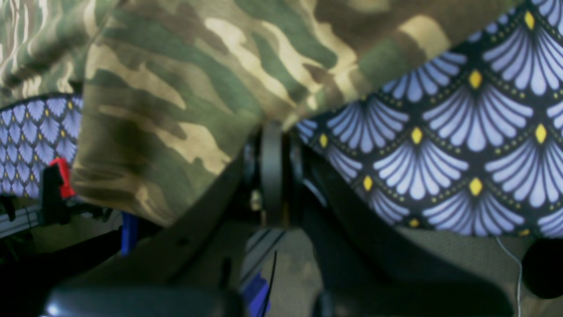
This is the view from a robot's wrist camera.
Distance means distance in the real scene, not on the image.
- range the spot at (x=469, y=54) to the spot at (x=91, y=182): 20.7 cm
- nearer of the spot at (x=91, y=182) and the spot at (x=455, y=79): the spot at (x=455, y=79)
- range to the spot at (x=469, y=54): 8.6 cm
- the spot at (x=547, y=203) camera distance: 8.4 cm
